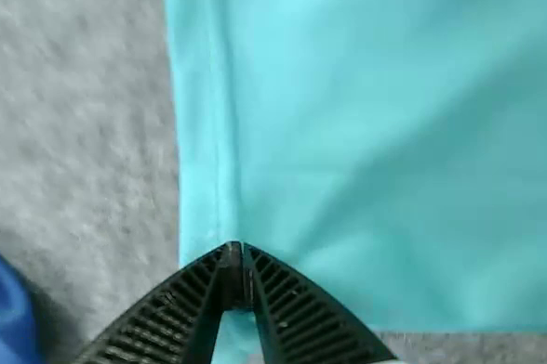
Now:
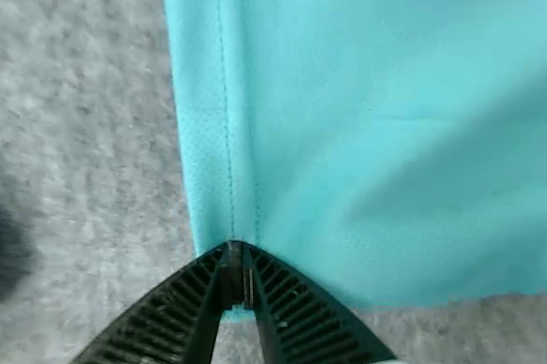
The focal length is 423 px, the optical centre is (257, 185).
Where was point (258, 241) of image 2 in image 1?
hidden
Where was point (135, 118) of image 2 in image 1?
[164, 234]
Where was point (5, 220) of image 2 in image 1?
[63, 317]
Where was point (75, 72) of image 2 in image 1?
[119, 203]
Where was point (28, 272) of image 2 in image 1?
hidden
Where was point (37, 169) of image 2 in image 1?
[90, 276]
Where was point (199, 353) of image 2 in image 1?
on the gripper
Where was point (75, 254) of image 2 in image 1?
hidden
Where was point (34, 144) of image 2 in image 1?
[88, 257]
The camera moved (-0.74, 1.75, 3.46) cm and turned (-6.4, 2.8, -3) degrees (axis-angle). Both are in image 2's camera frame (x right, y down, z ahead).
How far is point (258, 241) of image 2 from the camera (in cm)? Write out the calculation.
Match in image 1: hidden, so can't triangulate
Estimated depth: about 12.4 cm
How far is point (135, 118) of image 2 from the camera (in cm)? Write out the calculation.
Match in image 1: (164, 234)
Lens distortion: small
Without the rotation = (164, 234) rotated by (6.4, -2.8, 3) degrees = (141, 181)
Shift in y = 181 - 118 = 63 px
Pixels from centre = 181 - 185 = -4 px
Depth = (focal length * move down - pixels from centre * move ahead) / shift = (423 * 1.75 - (-4) * 3.46) / 63 = (740.25 - (-13.84)) / 63 = 754.09 / 63 = 12.0 cm
